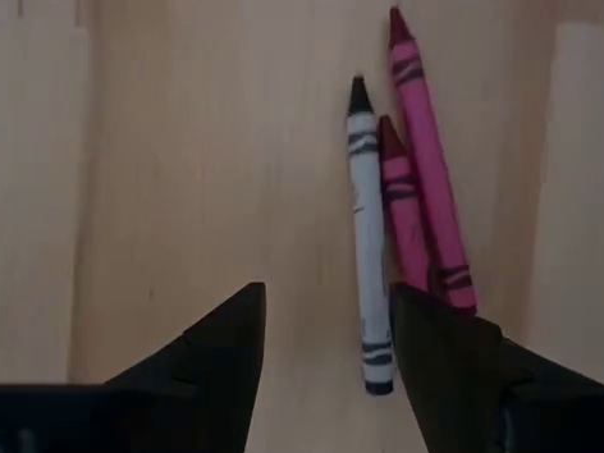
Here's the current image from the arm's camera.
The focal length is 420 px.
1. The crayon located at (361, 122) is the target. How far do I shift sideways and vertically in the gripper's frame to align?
It's 0.8 cm to the right and 4.5 cm up.
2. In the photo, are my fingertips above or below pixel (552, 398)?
In the photo, the fingertips are above pixel (552, 398).
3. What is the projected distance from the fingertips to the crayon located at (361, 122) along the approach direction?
2.4 cm along the approach axis.
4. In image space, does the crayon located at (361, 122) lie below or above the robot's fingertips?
In the photo, the crayon located at (361, 122) is above the robot's fingertips.
